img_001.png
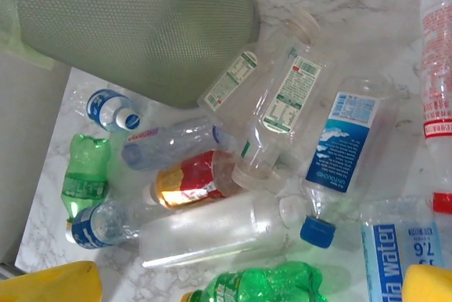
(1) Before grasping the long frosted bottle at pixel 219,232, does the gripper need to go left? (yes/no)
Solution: Yes
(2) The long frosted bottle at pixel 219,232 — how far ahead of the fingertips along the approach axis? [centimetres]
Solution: I'd say 19.2 cm.
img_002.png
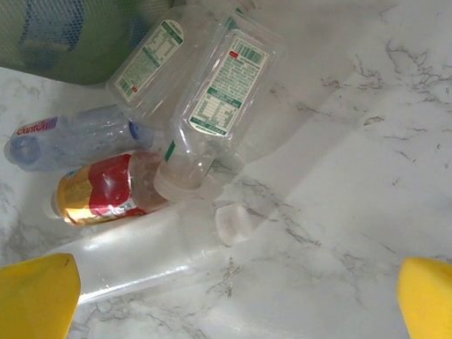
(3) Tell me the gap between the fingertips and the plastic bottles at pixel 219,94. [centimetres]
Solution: About 17.1 cm straight-line.
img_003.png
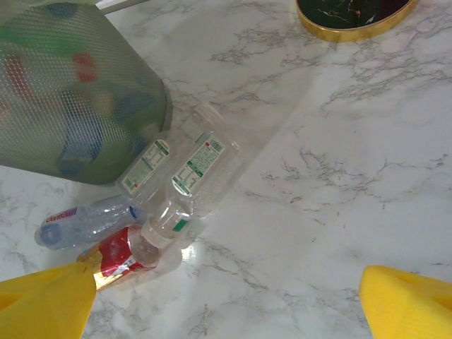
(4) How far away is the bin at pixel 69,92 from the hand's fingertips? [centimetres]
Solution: About 26.2 cm.
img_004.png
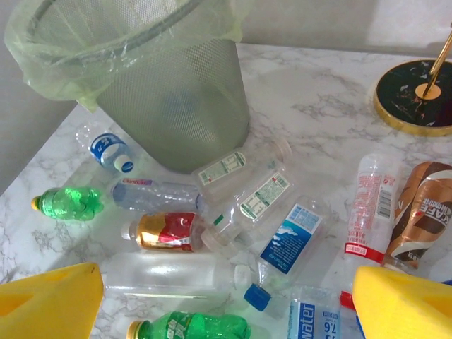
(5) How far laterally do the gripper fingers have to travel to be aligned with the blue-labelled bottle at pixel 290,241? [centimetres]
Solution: Looks like 8.0 cm right.
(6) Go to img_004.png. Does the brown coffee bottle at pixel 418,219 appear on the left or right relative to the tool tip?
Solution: That's right.
